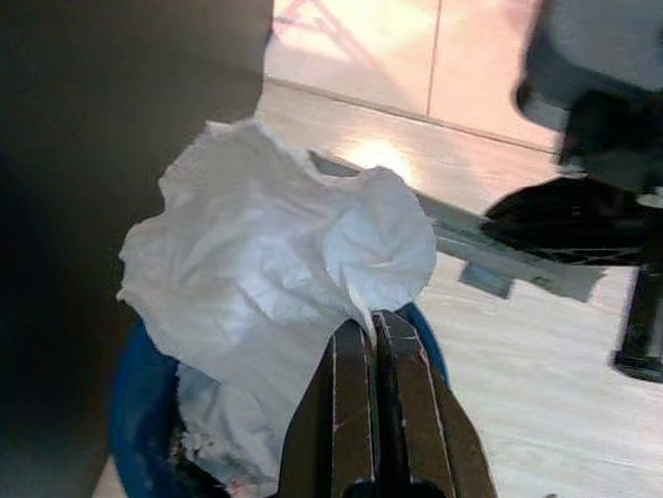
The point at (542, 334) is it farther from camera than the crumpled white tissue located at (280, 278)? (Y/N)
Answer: Y
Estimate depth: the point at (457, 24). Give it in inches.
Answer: about 44.4 inches
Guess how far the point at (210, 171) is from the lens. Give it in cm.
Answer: about 13.5 centimetres
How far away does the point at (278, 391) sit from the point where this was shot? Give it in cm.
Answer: about 12.5 centimetres
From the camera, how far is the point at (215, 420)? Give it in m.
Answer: about 0.520 metres
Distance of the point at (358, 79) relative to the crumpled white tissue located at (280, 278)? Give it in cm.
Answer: about 93.2 centimetres
